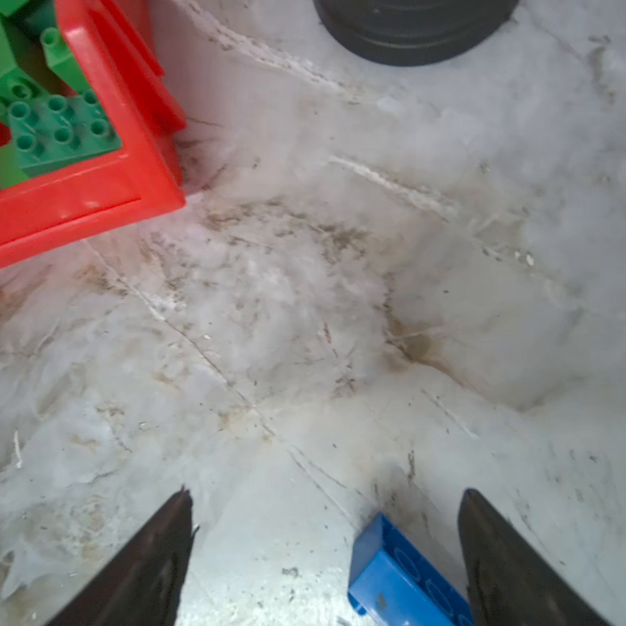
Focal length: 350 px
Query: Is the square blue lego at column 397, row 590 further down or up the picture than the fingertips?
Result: The square blue lego at column 397, row 590 is further down in the picture.
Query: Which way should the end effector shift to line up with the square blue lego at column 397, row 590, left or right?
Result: Confirmed: right.
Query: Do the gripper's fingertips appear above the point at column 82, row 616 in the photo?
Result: Yes.
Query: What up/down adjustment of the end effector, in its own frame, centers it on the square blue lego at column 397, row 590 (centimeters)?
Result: Move 5.1 cm down.
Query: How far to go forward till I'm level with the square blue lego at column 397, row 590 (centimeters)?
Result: I'd say 0.6 cm.
